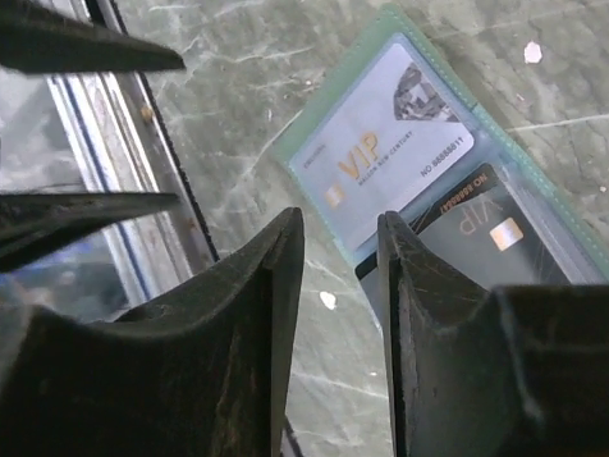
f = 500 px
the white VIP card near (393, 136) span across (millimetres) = 56
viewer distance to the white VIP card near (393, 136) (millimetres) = 215
